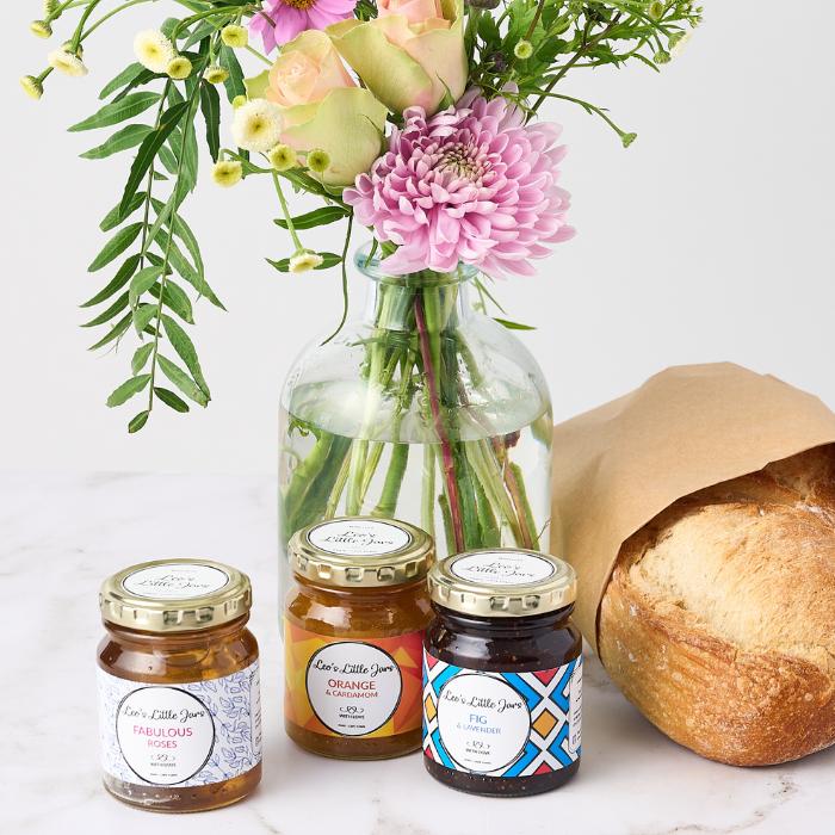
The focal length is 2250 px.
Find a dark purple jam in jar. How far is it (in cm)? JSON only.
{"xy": [502, 673], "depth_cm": 84.0}
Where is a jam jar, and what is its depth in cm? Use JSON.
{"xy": [179, 686], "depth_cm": 82.7}
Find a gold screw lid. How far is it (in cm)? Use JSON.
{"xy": [175, 595], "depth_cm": 83.7}
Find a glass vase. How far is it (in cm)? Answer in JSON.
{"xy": [418, 419], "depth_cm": 93.3}
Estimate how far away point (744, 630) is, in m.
0.878
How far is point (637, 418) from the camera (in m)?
1.039
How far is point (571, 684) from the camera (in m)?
0.856
